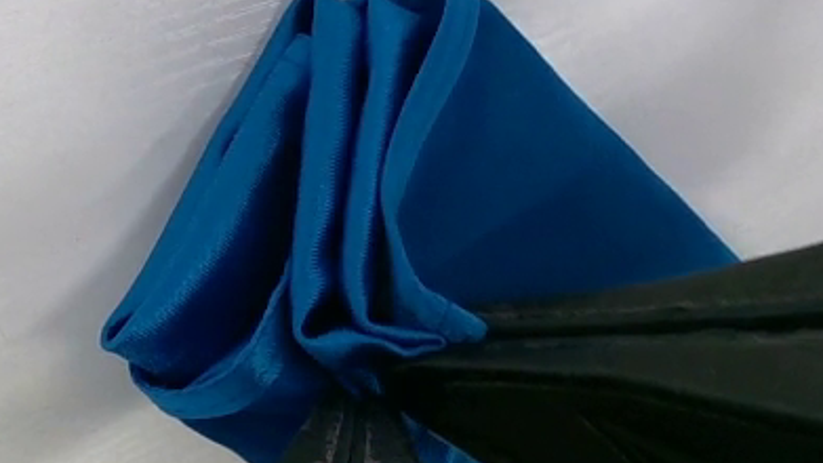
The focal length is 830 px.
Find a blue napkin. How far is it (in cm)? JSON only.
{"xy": [400, 173], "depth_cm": 13.7}
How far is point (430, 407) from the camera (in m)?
0.134
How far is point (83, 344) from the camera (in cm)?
15.8
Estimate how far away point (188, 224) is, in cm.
14.0
